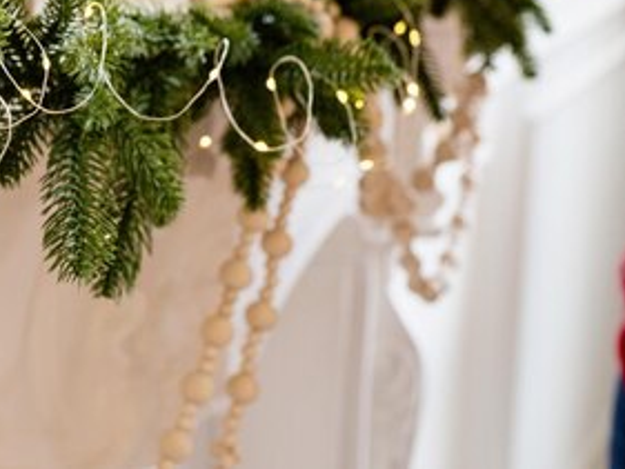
Operator: For this image, determine the depth of the wooden bead garland at (423, 181). (Unit: feet) Roughly is fine.
Robot: 7 feet, roughly.
